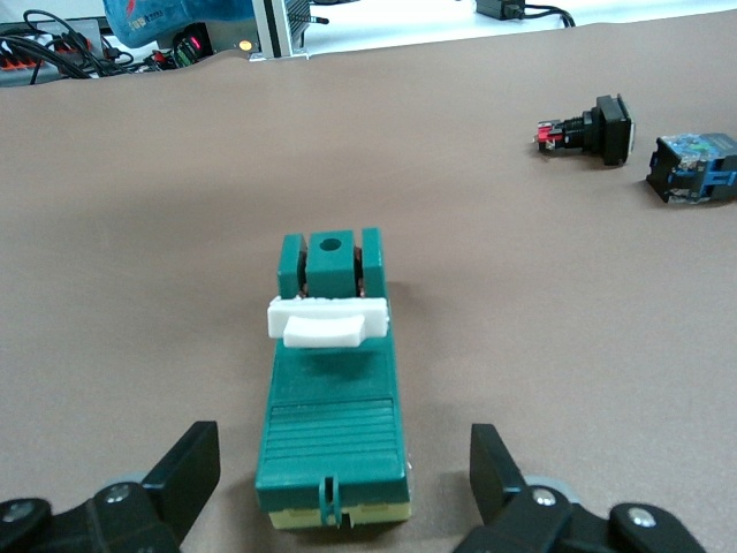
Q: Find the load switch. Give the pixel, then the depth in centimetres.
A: [332, 406], 14.0 centimeters
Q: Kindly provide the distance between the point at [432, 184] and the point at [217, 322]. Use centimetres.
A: Straight line: 17.3 centimeters.
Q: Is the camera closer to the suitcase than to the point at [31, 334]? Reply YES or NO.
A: I can't find the suitcase in this picture.
